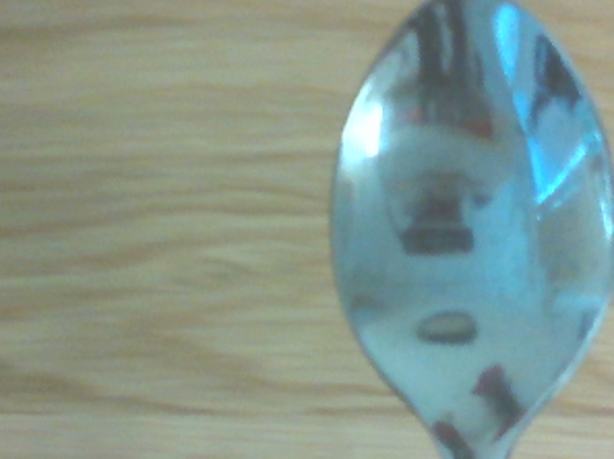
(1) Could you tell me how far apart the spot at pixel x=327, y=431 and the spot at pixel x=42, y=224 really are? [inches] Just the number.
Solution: 2.8
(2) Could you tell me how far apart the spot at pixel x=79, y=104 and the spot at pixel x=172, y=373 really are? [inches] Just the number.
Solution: 2.3
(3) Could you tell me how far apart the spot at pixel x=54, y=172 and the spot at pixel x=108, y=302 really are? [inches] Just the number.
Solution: 1.1
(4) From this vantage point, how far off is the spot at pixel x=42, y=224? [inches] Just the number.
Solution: 10.0
